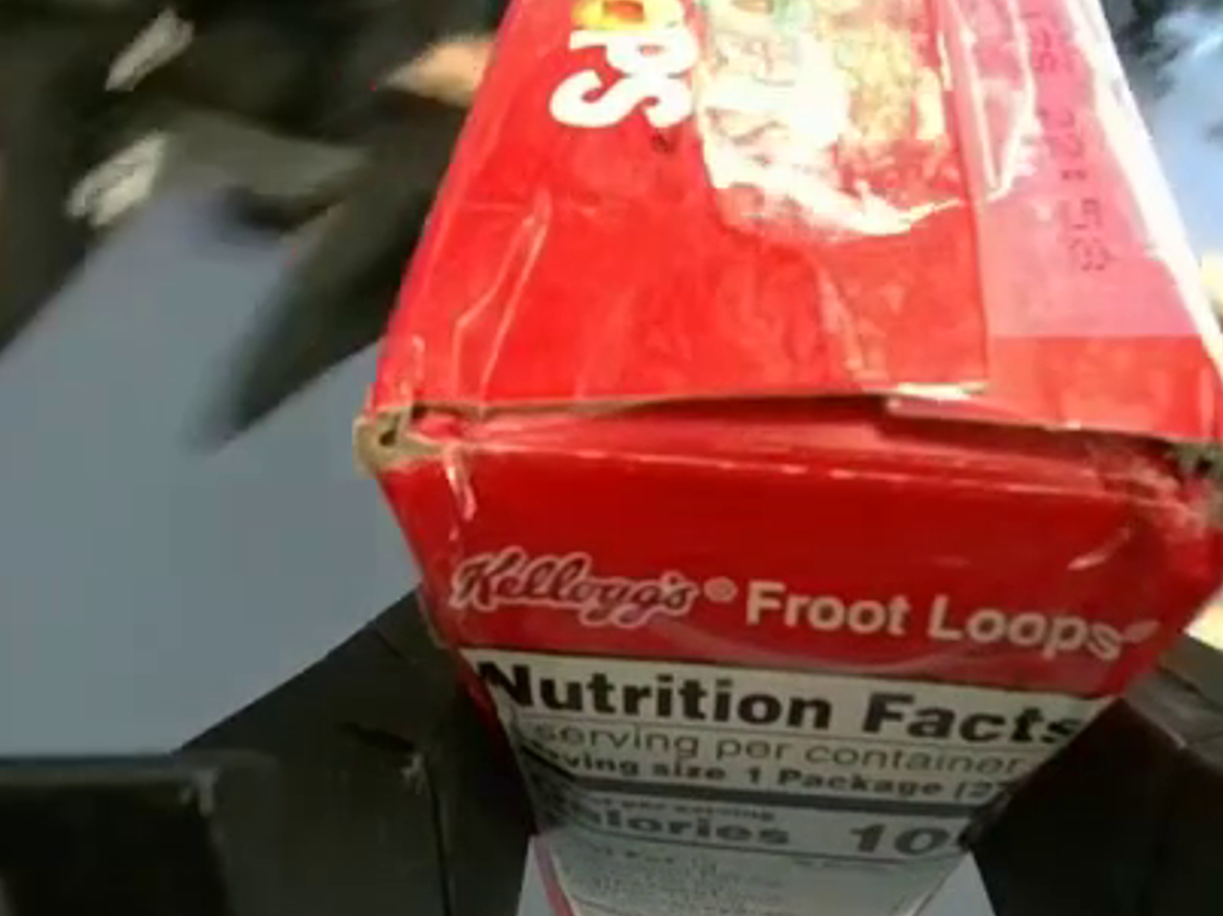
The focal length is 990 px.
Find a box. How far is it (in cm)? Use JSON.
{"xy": [811, 444], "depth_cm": 5.3}
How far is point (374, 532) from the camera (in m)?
0.367
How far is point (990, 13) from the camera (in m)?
0.073
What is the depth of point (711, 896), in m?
0.090
